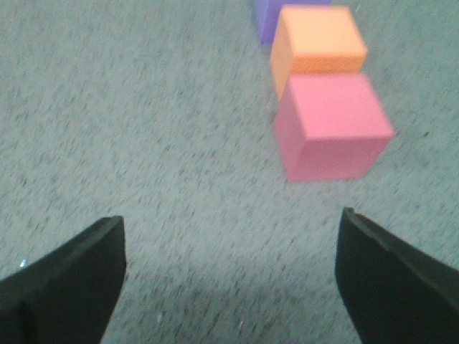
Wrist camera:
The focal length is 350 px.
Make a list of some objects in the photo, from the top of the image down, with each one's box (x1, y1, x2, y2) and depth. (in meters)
1. purple block: [255, 0, 331, 44], 0.332 m
2. orange block: [270, 5, 367, 100], 0.278 m
3. pink block: [275, 74, 394, 182], 0.229 m

